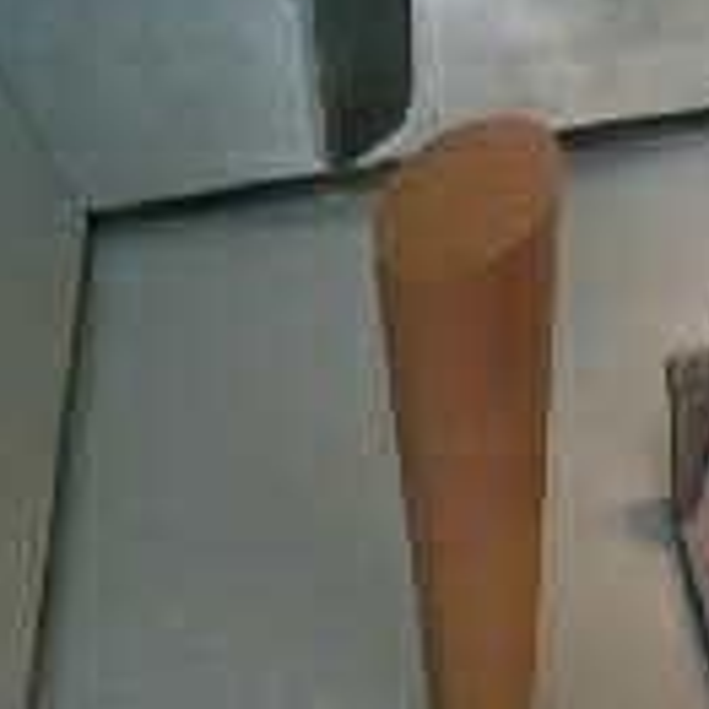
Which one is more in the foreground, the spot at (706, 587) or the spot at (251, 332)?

spot at (706, 587)

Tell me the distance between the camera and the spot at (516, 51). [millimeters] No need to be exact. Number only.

358

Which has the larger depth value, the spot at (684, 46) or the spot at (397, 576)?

spot at (684, 46)

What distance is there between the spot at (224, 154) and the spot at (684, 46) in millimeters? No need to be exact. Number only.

196

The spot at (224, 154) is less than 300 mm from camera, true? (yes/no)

no

